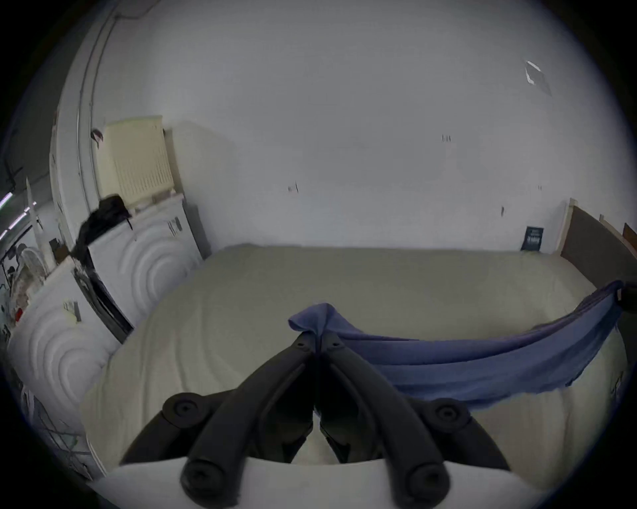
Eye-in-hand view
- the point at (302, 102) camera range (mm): 569
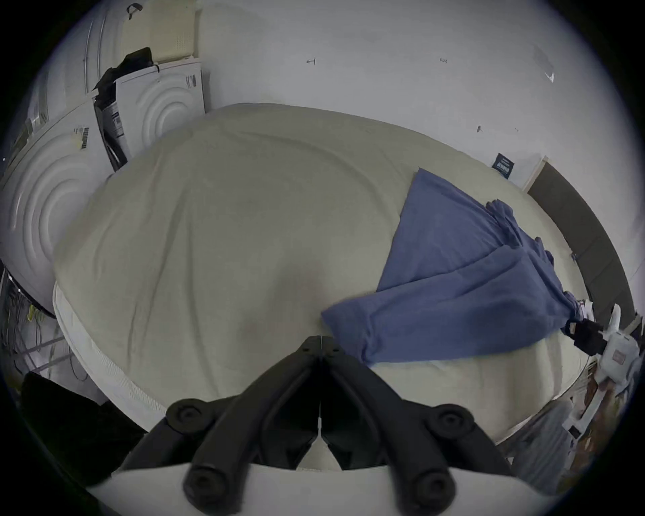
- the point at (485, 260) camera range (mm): 245
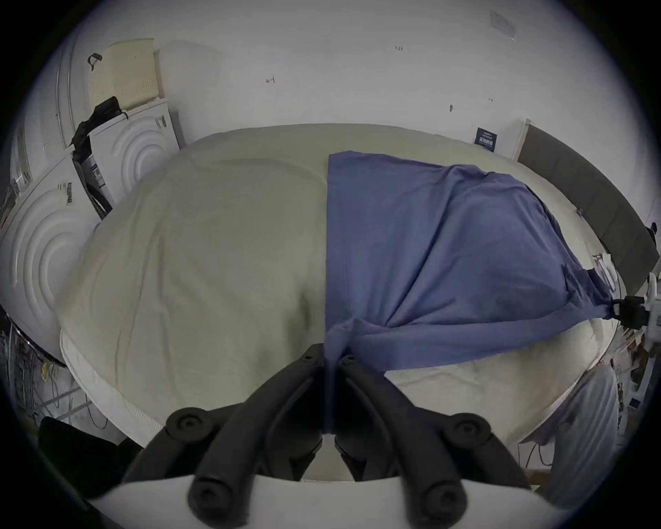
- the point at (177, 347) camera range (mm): 151
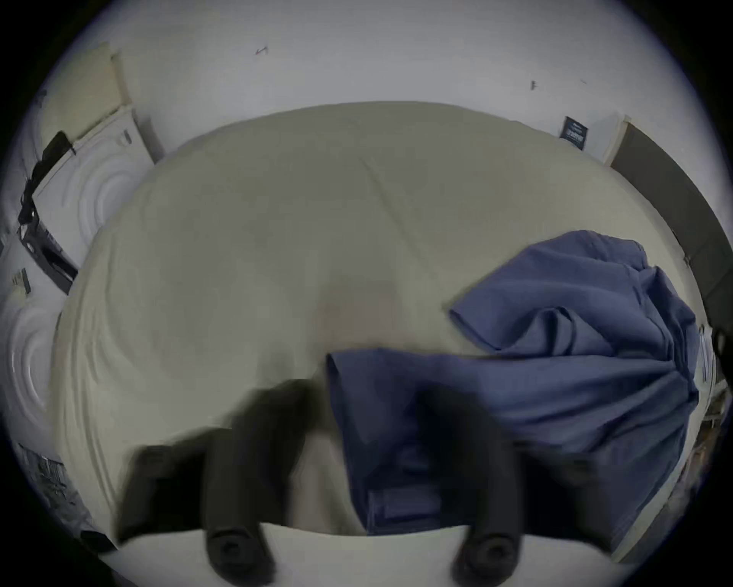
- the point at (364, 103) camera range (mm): 529
